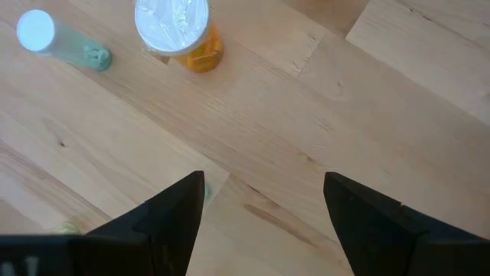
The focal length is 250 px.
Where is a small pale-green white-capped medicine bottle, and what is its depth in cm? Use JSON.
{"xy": [48, 37], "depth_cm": 15.7}
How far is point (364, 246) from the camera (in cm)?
7.7
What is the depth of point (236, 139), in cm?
20.9
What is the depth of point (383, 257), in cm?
6.9
